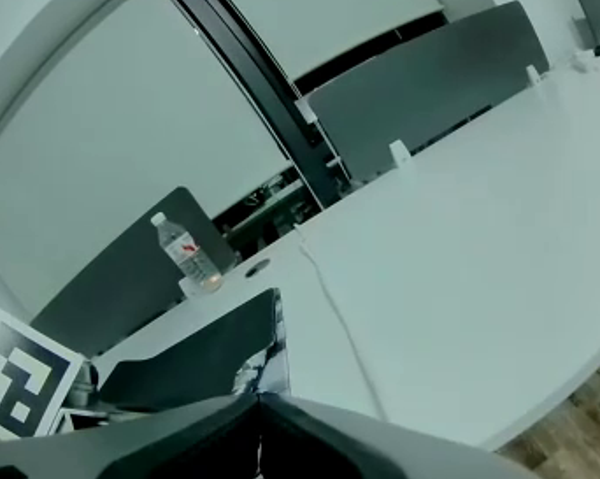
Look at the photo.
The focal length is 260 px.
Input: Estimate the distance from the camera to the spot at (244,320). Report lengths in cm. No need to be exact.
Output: 38
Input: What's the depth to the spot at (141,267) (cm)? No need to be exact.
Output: 63
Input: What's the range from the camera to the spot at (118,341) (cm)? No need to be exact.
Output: 68
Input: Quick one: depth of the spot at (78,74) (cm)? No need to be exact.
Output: 63
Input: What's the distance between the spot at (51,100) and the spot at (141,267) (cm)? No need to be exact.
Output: 70
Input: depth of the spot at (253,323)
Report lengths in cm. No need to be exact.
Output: 36
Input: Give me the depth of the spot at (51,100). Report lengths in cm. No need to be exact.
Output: 63
